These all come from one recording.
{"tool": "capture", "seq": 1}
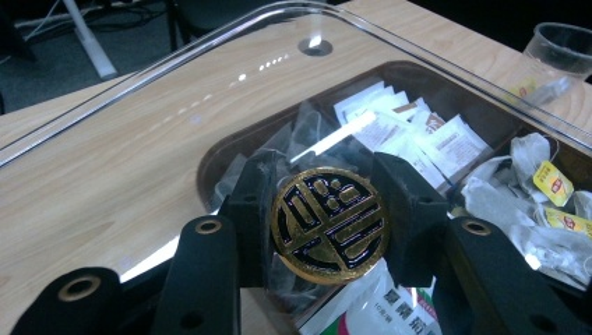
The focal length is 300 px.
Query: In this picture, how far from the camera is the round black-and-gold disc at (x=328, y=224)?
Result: Roughly 3.5 inches from the viewpoint.
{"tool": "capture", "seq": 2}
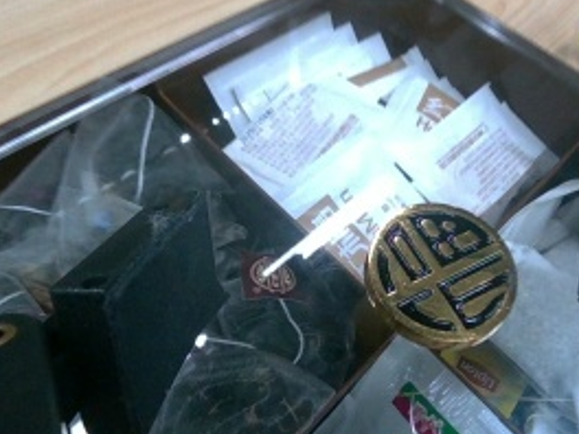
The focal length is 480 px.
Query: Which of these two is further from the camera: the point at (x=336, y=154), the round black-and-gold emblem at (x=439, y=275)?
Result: The point at (x=336, y=154) is deeper.
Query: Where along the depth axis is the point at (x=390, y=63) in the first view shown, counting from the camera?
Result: Close to 11.8 inches.
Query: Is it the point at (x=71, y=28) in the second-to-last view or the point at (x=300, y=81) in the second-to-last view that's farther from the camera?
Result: The point at (x=71, y=28) in the second-to-last view is further away.
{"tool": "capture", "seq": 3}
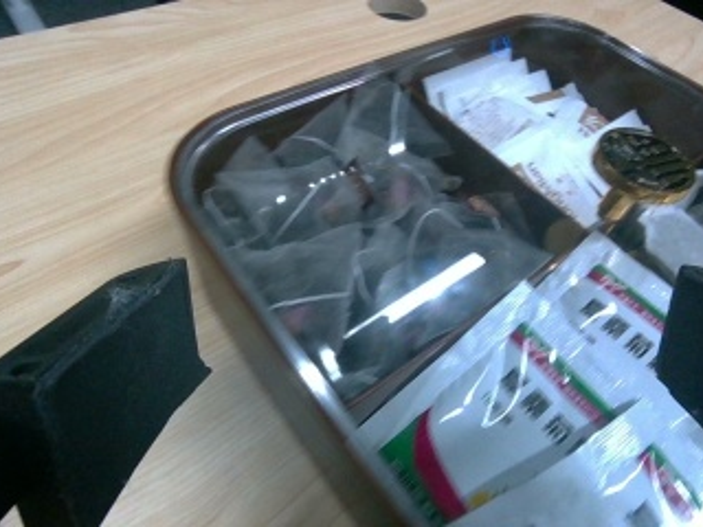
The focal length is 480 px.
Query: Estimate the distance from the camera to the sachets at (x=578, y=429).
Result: Approximately 5.2 inches.
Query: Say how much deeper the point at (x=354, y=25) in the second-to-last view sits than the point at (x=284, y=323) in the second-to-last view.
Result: About 3.0 inches further away.
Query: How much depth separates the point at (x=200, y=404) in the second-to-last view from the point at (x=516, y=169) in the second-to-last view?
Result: Close to 2.5 inches.
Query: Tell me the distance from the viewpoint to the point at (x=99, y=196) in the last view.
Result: The depth is 9.9 inches.
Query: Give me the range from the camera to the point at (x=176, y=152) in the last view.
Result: Roughly 7.1 inches from the viewpoint.
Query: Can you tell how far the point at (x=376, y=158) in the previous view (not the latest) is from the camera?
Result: 7.0 inches or so.
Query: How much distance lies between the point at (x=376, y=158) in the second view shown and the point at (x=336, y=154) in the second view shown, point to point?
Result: The distance is about 0.6 inches.
